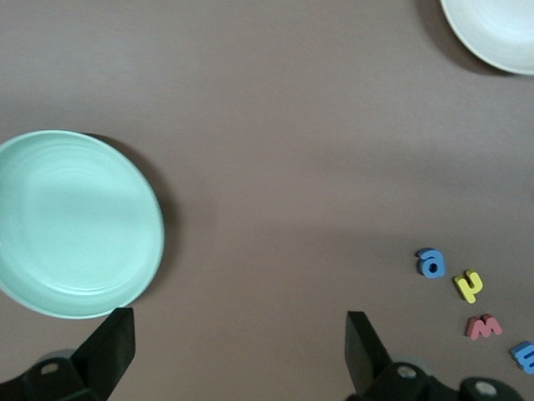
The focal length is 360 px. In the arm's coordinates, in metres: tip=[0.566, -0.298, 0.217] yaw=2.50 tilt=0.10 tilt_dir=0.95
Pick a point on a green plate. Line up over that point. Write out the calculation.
Green plate: at (66, 226)
Going straight down, the gripper lands at: (253, 211)
Error right in the picture ≈ -0.202 m
Error up in the picture ≈ -0.011 m
Picture right, in the arm's axes = (cos(yaw), sin(yaw)) = (cos(2.50), sin(2.50)) = (-0.801, 0.598)
Picture up, in the arm's axes = (-sin(yaw), cos(yaw)) = (-0.598, -0.801)
Move = error right × picture right + error up × picture up = -0.202 × (-0.801, 0.598) + (-0.011) × (-0.598, -0.801) = (0.168, -0.112) m
Goal = tip + move = (0.566, -0.298) + (0.168, -0.112) = (0.734, -0.410) m
Distance to move = √(0.168² + (-0.112)²) = 0.202 m
Lined up before the move (within 0.02 m)? 0.202 ≥ 0.02, so no
